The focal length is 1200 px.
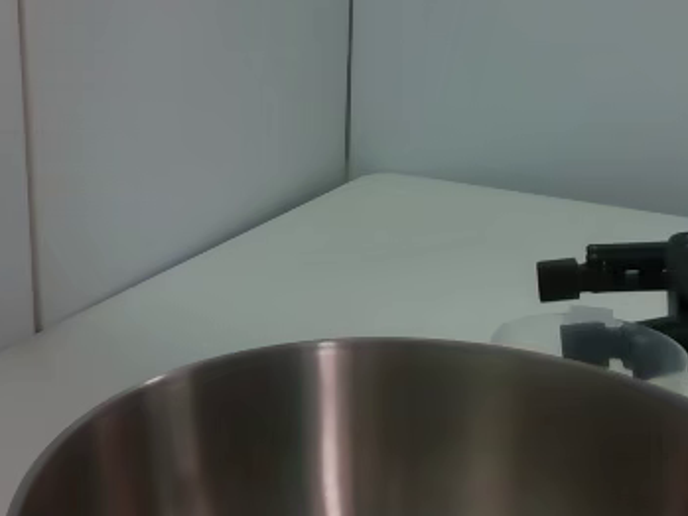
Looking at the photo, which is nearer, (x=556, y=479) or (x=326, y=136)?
(x=556, y=479)

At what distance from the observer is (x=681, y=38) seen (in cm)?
89.5

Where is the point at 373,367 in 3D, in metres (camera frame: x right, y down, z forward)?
(0.010, 0.038, 0.424)

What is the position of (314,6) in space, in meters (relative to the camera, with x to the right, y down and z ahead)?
(-0.022, -0.188, 0.887)

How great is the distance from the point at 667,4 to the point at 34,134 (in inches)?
19.56

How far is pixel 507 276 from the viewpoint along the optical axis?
755 millimetres

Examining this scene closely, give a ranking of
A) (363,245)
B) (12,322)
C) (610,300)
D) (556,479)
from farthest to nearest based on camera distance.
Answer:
(363,245) > (610,300) > (12,322) > (556,479)

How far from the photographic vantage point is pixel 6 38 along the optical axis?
58.8 centimetres

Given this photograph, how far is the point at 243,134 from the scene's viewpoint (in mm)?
818

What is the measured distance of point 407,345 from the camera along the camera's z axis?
0.425 m

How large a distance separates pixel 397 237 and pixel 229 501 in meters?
0.445

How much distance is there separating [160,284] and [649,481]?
399 millimetres

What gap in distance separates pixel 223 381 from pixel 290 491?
4.5 cm

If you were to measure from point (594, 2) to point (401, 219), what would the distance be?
0.728 feet

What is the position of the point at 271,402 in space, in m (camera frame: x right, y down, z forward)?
(-0.025, 0.050, 0.412)

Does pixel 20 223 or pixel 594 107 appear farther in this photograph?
pixel 594 107

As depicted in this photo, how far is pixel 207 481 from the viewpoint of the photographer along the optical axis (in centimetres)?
39.5

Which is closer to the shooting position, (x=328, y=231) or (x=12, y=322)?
(x=12, y=322)

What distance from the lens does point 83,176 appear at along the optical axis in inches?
26.01

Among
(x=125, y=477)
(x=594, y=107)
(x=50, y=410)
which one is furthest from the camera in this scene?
(x=594, y=107)

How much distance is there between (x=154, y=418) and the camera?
0.381 m

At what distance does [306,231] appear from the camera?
2.730ft

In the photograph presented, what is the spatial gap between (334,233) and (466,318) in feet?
0.563
